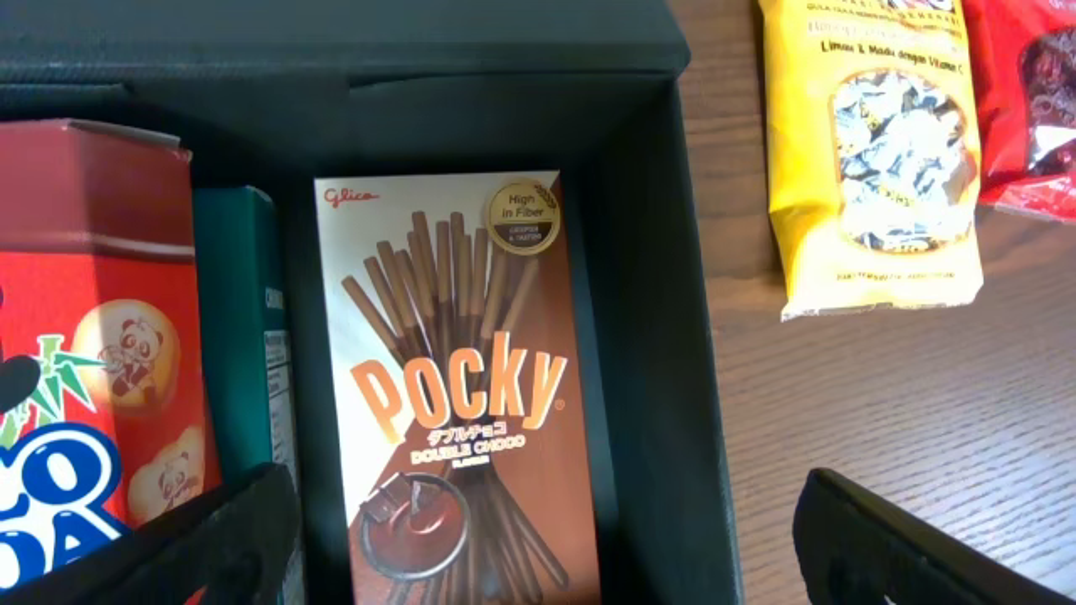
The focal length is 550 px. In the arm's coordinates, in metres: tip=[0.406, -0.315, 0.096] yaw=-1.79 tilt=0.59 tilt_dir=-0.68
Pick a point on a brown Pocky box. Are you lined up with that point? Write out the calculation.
Brown Pocky box: at (454, 397)
Where the gripper would land: (469, 428)
Offset right in the image ~ -0.005 m
Offset up in the image ~ 0.010 m
Image right, in the arm's axes = (cos(yaw), sin(yaw)) = (cos(-1.79), sin(-1.79)) = (-0.217, -0.976)
Image up, in the arm's axes = (-sin(yaw), cos(yaw)) = (0.976, -0.217)
Move = offset right * image right + offset up * image up = -0.005 * (-0.217, -0.976) + 0.010 * (0.976, -0.217) = (0.011, 0.003) m
New position = tip + move = (0.406, -0.315) + (0.011, 0.003) = (0.417, -0.312) m
Length of the move = sqrt(0.011**2 + 0.003**2) = 0.011 m
Lined up (within 0.02 m)? 0.011 < 0.02, so yes
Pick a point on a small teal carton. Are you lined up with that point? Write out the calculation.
Small teal carton: at (236, 336)
Where the gripper would land: (469, 428)
Offset right in the image ~ -0.063 m
Offset up in the image ~ 0.028 m
Image right, in the arm's axes = (cos(yaw), sin(yaw)) = (cos(-1.79), sin(-1.79)) = (-0.217, -0.976)
Image up, in the arm's axes = (-sin(yaw), cos(yaw)) = (0.976, -0.217)
Move = offset right * image right + offset up * image up = -0.063 * (-0.217, -0.976) + 0.028 * (0.976, -0.217) = (0.041, 0.055) m
New position = tip + move = (0.406, -0.315) + (0.041, 0.055) = (0.447, -0.260) m
Length of the move = sqrt(0.041**2 + 0.055**2) = 0.069 m
Lined up (within 0.02 m)? 0.069 >= 0.02, so no
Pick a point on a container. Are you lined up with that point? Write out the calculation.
Container: at (648, 252)
Where the gripper would land: (469, 428)
Offset right in the image ~ 0.044 m
Offset up in the image ~ 0.052 m
Image right, in the arm's axes = (cos(yaw), sin(yaw)) = (cos(-1.79), sin(-1.79)) = (-0.217, -0.976)
Image up, in the arm's axes = (-sin(yaw), cos(yaw)) = (0.976, -0.217)
Move = offset right * image right + offset up * image up = 0.044 * (-0.217, -0.976) + 0.052 * (0.976, -0.217) = (0.041, -0.054) m
New position = tip + move = (0.406, -0.315) + (0.041, -0.054) = (0.447, -0.369) m
Length of the move = sqrt(0.041**2 + (-0.054)**2) = 0.068 m
Lined up (within 0.02 m)? 0.068 >= 0.02, so no
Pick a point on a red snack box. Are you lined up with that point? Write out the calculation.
Red snack box: at (94, 336)
Where the gripper would land: (469, 428)
Offset right in the image ~ -0.074 m
Offset up in the image ~ 0.028 m
Image right, in the arm's axes = (cos(yaw), sin(yaw)) = (cos(-1.79), sin(-1.79)) = (-0.217, -0.976)
Image up, in the arm's axes = (-sin(yaw), cos(yaw)) = (0.976, -0.217)
Move = offset right * image right + offset up * image up = -0.074 * (-0.217, -0.976) + 0.028 * (0.976, -0.217) = (0.043, 0.066) m
New position = tip + move = (0.406, -0.315) + (0.043, 0.066) = (0.449, -0.249) m
Length of the move = sqrt(0.043**2 + 0.066**2) = 0.079 m
Lined up (within 0.02 m)? 0.079 >= 0.02, so no
